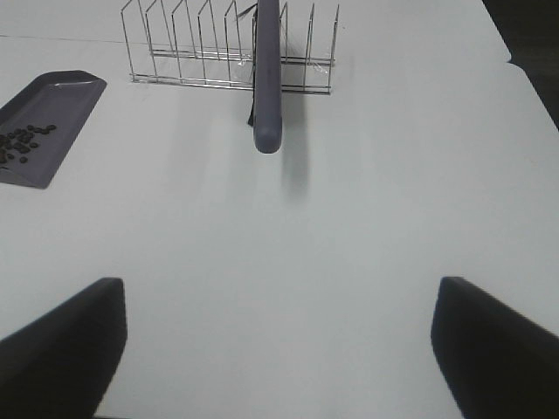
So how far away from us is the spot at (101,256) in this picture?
Roughly 17.4 in.
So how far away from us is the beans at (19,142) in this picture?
Roughly 22.0 in.
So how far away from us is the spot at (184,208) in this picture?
Roughly 19.1 in.
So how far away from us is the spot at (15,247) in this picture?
Roughly 17.7 in.
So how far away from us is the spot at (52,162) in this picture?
Roughly 21.1 in.
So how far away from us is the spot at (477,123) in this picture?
Roughly 23.4 in.
